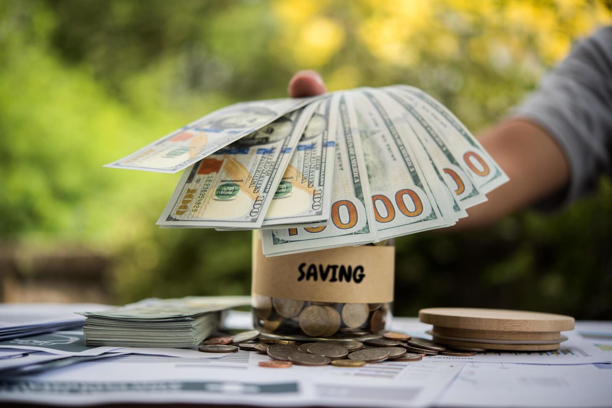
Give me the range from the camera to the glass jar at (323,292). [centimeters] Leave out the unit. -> 43
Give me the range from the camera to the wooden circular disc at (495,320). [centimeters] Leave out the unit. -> 43
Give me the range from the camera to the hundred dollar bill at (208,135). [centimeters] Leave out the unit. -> 47
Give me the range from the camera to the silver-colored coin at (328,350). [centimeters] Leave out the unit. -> 41
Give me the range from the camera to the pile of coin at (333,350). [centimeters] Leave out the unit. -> 41
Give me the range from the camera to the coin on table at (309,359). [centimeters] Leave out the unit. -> 40
